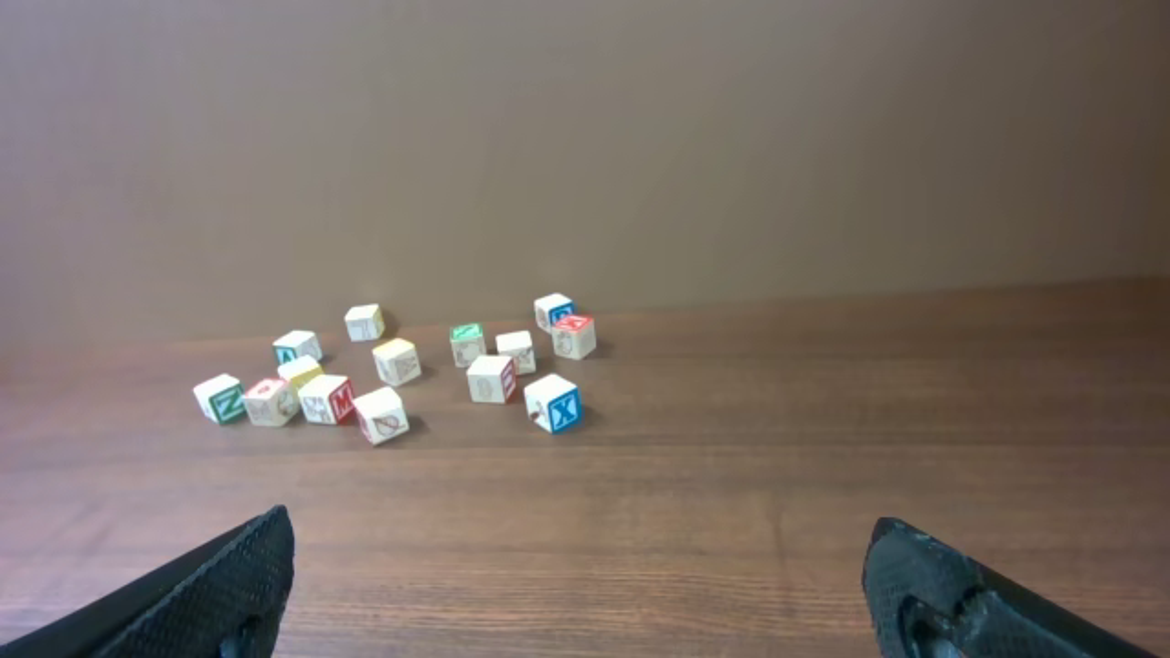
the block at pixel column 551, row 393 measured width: 4 cm
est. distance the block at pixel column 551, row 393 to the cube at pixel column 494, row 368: 7 cm
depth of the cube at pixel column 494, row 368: 50 cm
